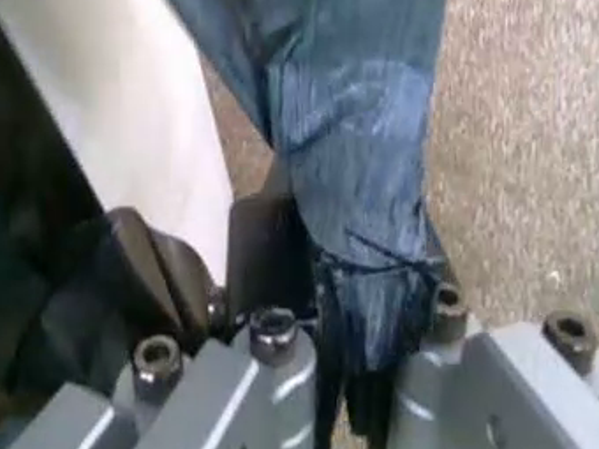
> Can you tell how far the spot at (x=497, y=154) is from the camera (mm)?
294 mm
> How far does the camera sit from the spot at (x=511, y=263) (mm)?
275 mm
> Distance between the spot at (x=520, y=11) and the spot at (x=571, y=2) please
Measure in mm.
26 mm
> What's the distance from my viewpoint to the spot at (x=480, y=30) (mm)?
319 mm
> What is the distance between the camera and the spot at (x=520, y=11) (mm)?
321 mm
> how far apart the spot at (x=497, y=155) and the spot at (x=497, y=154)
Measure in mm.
1 mm
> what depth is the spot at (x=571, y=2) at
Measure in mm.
318 mm
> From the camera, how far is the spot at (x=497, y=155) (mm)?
293 mm
